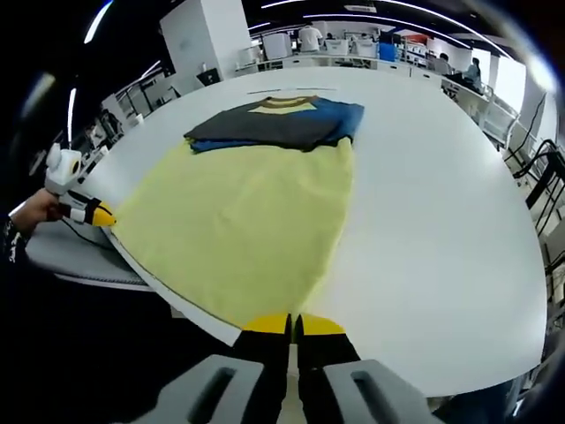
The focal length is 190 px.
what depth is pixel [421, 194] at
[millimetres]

157 mm.

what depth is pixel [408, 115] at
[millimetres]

273 mm.

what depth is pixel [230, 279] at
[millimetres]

135 mm.

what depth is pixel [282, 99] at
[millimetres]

368 mm.

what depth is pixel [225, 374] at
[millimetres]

50 mm.

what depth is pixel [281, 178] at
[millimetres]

195 mm.

